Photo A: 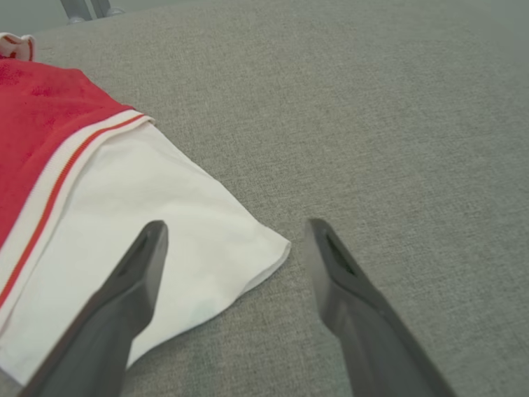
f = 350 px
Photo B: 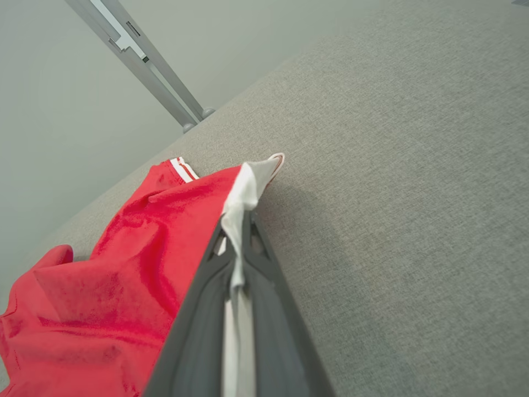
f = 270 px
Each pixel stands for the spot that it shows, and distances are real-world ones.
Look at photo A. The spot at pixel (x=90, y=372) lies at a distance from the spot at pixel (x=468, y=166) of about 20.4cm.
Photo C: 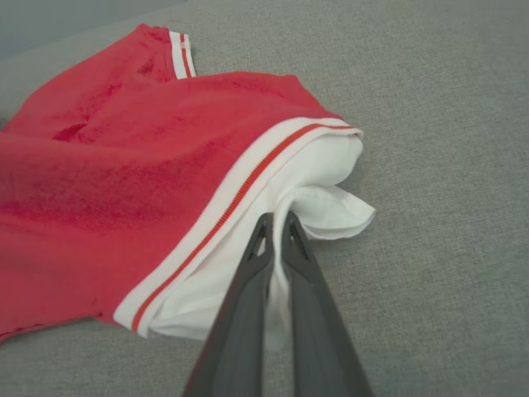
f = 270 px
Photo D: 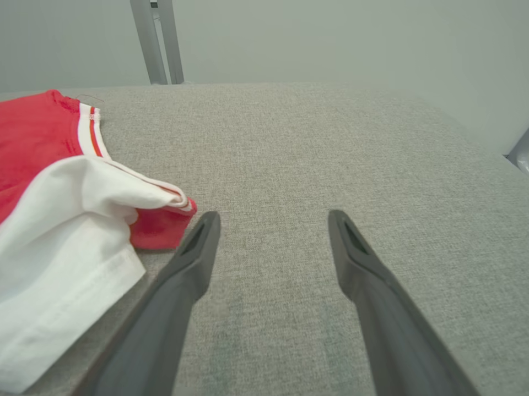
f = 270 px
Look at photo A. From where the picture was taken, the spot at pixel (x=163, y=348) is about 13.5cm away.
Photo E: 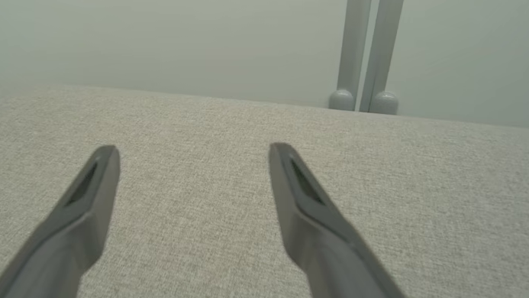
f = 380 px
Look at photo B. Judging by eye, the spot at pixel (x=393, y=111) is 24.9cm from the camera.
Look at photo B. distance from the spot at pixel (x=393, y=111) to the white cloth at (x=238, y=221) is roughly 21.4cm
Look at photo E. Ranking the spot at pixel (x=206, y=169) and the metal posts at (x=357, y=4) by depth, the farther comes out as the metal posts at (x=357, y=4).
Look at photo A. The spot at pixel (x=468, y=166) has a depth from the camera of 19.9cm.
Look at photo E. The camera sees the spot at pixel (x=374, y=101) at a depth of 69.0cm.
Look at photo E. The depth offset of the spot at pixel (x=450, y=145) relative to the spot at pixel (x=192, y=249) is 11.1cm.
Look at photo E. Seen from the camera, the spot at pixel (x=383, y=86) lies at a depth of 67.4cm.
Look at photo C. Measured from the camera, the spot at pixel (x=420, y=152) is 16.3cm away.
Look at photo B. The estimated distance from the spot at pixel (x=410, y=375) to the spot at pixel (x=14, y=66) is 81.1cm.
